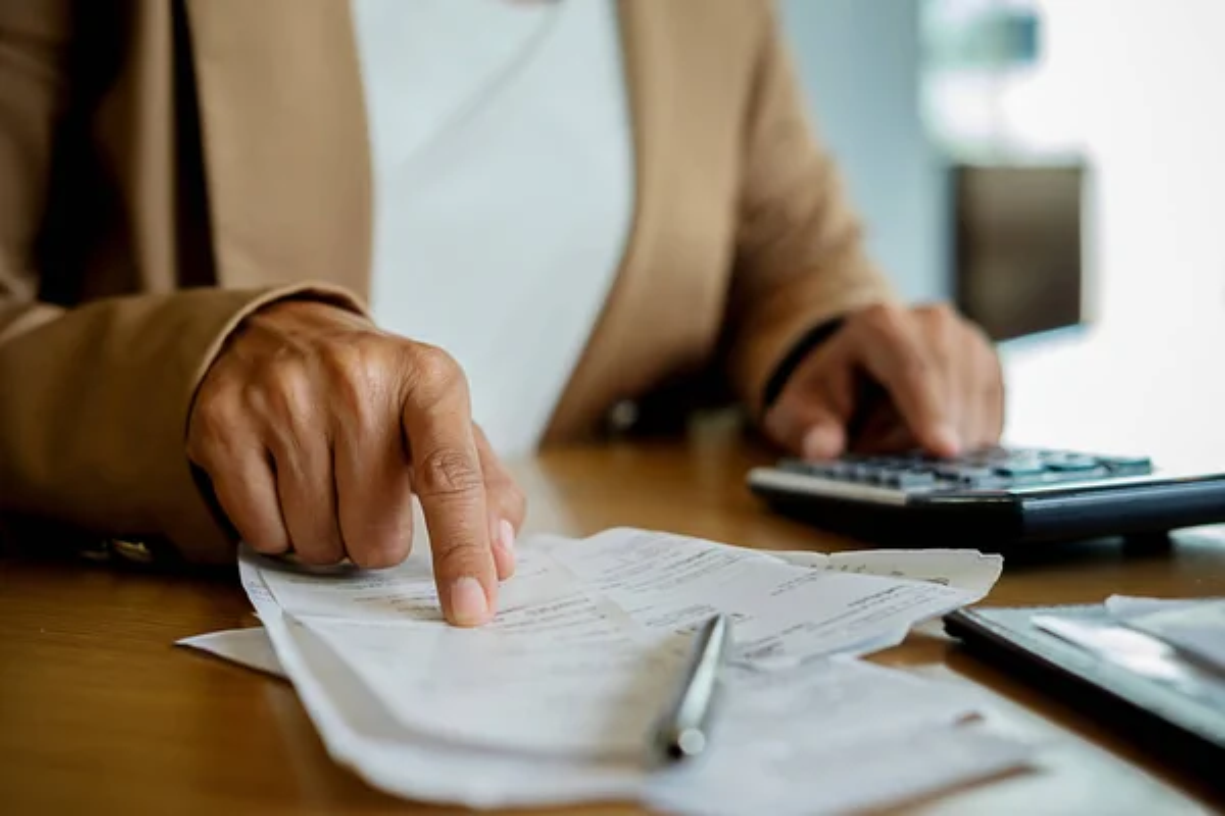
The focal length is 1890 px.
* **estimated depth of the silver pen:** 64 cm.
